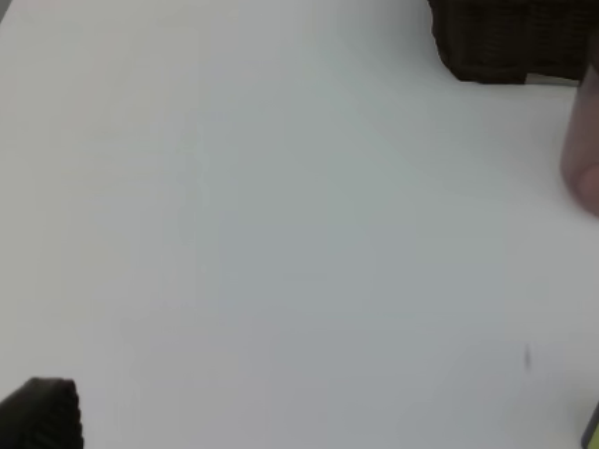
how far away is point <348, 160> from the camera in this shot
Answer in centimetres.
Roughly 48.8cm from the viewpoint.
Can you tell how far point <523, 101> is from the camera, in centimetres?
Roughly 51.4cm from the viewpoint.
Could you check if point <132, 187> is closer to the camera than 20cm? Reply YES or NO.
NO
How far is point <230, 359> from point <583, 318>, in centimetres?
About 17.5cm, straight-line.
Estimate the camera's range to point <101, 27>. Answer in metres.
The camera is 0.567m from point <101, 27>.
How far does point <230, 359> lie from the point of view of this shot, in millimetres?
409mm or so.
